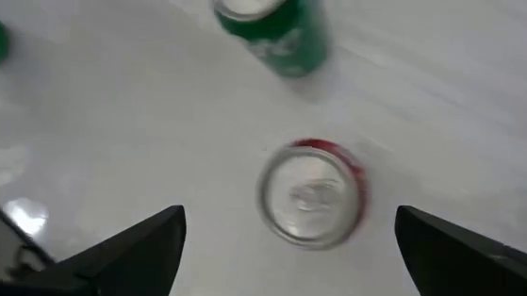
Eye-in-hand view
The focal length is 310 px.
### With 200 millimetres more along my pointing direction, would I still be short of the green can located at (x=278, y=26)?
nope

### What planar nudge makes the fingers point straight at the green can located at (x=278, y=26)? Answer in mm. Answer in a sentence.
The alignment correction needed for the green can located at (x=278, y=26) in the end effector's frame is 3 millimetres to the left and 72 millimetres up.

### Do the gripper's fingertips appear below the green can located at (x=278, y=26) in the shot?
Yep.

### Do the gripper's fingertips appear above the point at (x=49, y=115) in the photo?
Nope.

